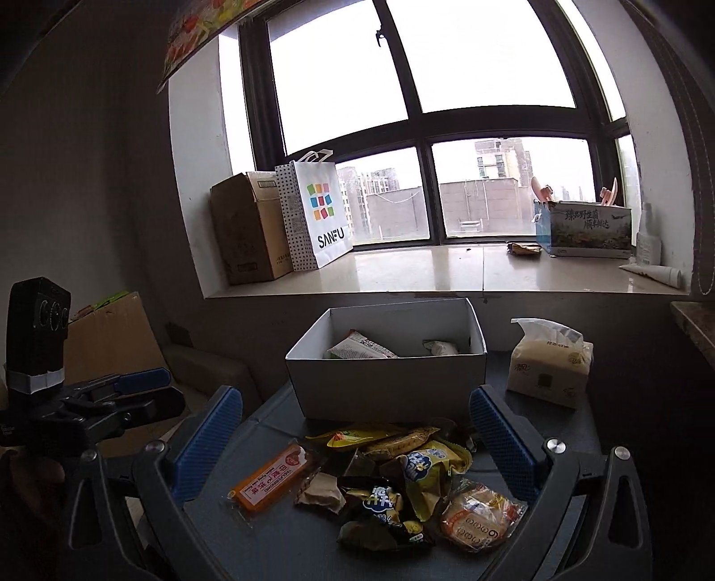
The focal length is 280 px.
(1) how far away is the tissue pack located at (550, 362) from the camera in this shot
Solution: The camera's distance to the tissue pack located at (550, 362) comes out to 12.9 inches.
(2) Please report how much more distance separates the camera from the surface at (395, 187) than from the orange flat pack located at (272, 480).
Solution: Seen from the camera, the surface at (395, 187) lies further off than the orange flat pack located at (272, 480) by about 29.2 inches.
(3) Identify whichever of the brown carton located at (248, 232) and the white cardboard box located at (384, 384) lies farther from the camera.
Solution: Checking the brown carton located at (248, 232) against the white cardboard box located at (384, 384), the farther from the camera turns out to be the brown carton.
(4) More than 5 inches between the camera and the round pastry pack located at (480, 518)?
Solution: Yes.
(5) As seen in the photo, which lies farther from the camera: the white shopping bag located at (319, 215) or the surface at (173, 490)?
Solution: Ranking the white shopping bag located at (319, 215) and the surface at (173, 490) by depth, the farther comes out as the white shopping bag located at (319, 215).
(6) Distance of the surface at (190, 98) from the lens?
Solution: Looking through the camera, the surface at (190, 98) is about 28.0 inches away.
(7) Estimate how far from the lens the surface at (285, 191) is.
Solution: Seen from the camera, the surface at (285, 191) lies at a depth of 35.1 inches.
